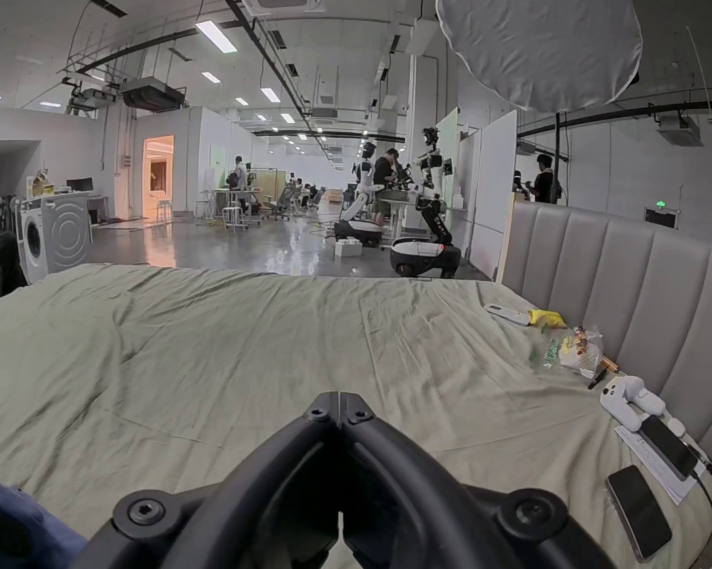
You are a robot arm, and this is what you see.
measured depth of the surface at (535, 74): 764 mm
measured depth of the surface at (499, 148): 2481 mm
measured depth of the surface at (553, 253): 758 mm
measured depth of the surface at (197, 161): 5659 mm
measured depth of the surface at (140, 285): 762 mm
measured depth of the surface at (416, 34): 3080 mm
